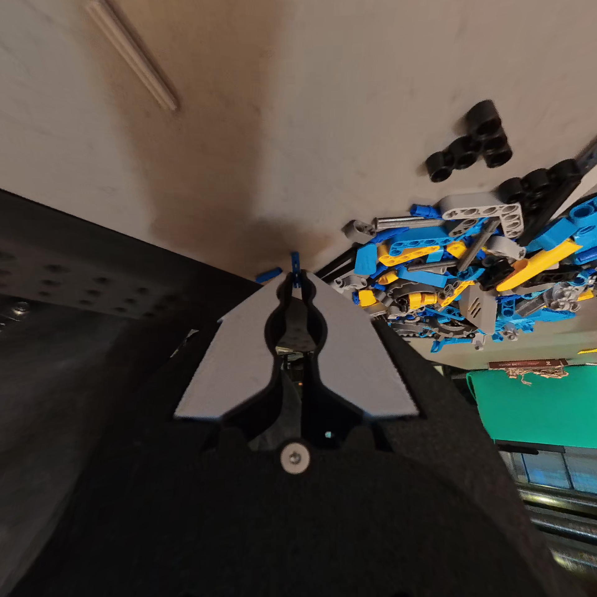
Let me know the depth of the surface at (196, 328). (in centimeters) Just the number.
24.8
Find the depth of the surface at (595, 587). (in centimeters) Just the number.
309.3
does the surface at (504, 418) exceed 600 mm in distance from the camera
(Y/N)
Y
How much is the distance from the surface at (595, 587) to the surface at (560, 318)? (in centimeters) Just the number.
565.6
